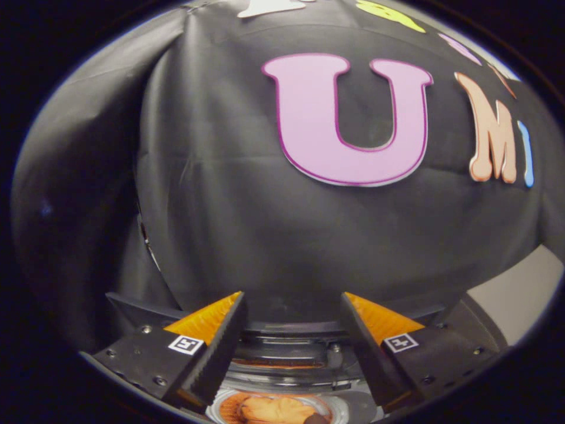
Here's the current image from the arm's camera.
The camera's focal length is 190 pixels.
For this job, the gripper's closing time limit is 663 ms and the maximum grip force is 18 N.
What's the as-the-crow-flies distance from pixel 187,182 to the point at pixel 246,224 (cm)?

13.8 centimetres

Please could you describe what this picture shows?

A wide-angle view over two black and orange gripper fingers shows colourful cut-out letters on a black backdrop.

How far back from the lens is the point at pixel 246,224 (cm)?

34.0 centimetres

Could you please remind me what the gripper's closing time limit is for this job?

The gripper's closing time limit is 663 ms.

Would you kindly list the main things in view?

Colourful letters, black backdrop, gripper fingers, square markers

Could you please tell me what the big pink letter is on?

The big pink letter is on a black, fabric-like backdrop.

